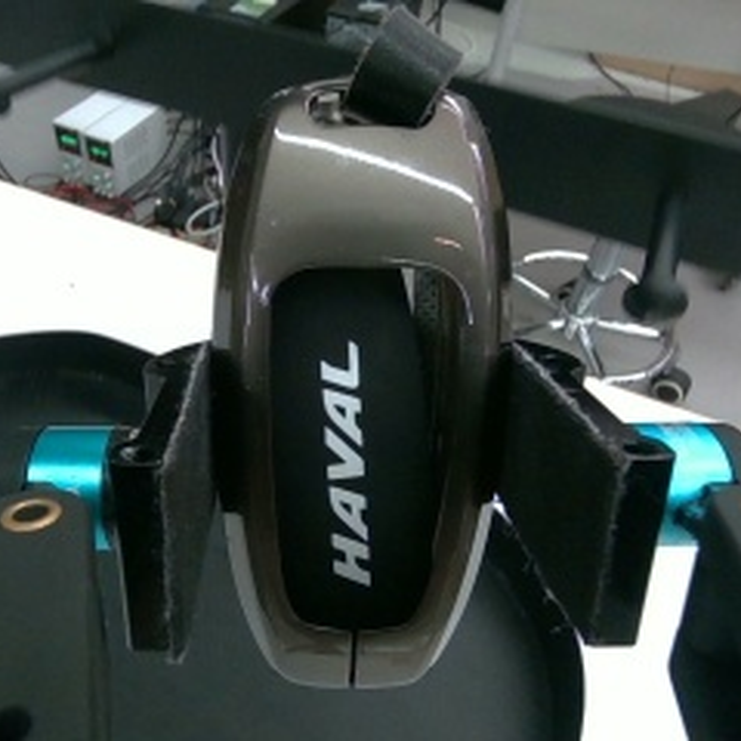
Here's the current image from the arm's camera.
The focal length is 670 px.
**Question:** the haval key fob at (362, 328), width
Answer in centimetres. Round it. Number only.
**Answer:** 3

